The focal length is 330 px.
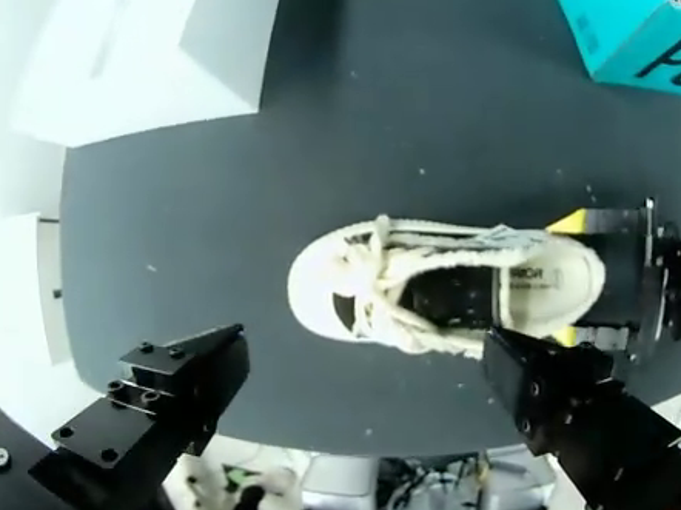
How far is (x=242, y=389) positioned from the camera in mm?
327

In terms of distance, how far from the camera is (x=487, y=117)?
26.3cm

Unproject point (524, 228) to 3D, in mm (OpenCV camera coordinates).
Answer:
(166, -20, 261)

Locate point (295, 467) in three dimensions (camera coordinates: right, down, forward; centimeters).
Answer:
(-20.2, 89.3, 114.3)

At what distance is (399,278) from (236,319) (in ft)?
0.63

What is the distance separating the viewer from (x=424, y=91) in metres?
0.27

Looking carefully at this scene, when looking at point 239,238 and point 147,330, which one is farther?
point 147,330

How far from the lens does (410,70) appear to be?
0.28m

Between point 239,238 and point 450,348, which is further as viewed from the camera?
point 239,238

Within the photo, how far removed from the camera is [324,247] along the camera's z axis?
0.25 m

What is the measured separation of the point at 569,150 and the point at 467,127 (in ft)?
0.35

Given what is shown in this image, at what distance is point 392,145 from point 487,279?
5.98 inches

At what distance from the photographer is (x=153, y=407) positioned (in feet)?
0.19

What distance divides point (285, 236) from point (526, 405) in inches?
10.34

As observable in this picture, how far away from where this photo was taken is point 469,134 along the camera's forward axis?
26.8 centimetres

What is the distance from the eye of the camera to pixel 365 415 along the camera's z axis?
29.9cm

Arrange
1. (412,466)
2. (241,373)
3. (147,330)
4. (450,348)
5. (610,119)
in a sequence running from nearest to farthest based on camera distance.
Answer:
(241,373) < (450,348) < (610,119) < (147,330) < (412,466)

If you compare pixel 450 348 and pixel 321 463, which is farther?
pixel 321 463

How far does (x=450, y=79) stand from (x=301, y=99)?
0.15 metres

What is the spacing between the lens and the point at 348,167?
0.29 meters

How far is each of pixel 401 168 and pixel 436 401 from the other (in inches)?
8.83

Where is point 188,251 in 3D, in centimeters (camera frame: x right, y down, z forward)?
(-16.7, 0.0, 33.2)

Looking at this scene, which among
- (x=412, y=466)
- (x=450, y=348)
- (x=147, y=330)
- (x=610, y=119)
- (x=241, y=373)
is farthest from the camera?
(x=412, y=466)
